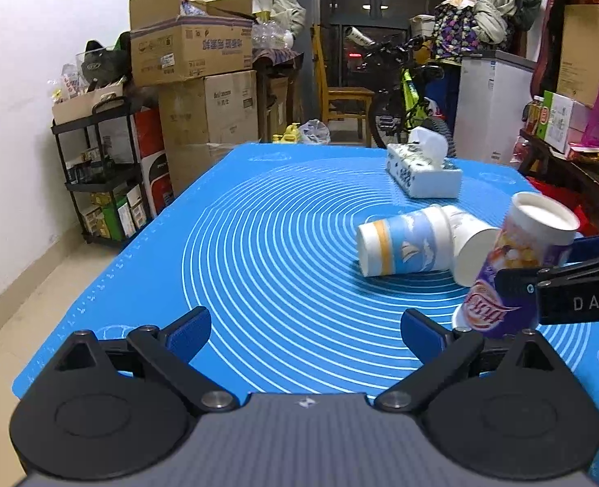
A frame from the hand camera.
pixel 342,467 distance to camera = 41 millimetres
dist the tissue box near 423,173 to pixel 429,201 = 43 millimetres
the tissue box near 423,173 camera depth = 385 millimetres
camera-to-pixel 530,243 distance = 144 millimetres
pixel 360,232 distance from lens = 261 millimetres
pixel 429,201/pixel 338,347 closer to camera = pixel 338,347
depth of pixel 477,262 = 238 millimetres
